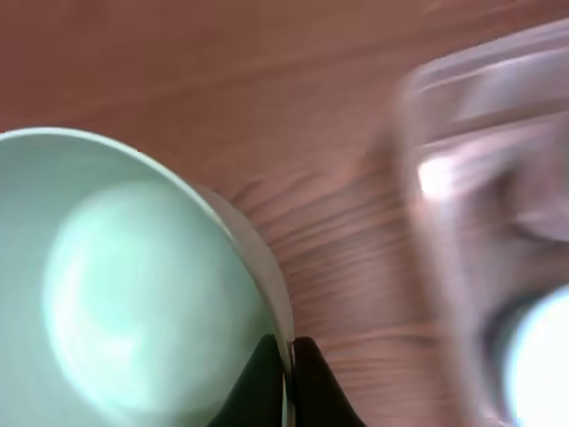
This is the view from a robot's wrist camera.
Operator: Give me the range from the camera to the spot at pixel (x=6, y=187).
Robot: 11 centimeters from the camera.
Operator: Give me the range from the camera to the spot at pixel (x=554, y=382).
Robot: 24 centimeters from the camera.
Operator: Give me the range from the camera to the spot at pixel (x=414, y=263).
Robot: 26 centimeters from the camera.
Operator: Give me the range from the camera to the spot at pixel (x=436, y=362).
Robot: 25 centimeters from the camera.
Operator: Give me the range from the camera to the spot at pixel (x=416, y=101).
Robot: 28 centimeters from the camera.
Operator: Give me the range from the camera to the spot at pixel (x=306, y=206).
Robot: 28 centimeters from the camera.
